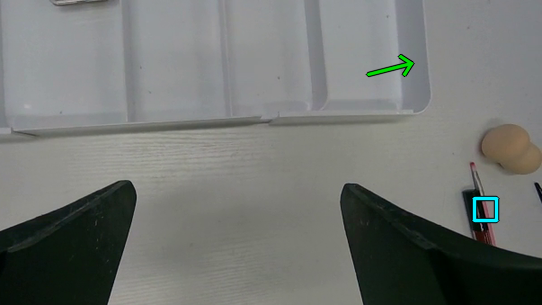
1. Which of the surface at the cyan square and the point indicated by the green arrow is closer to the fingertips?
point indicated by the green arrow
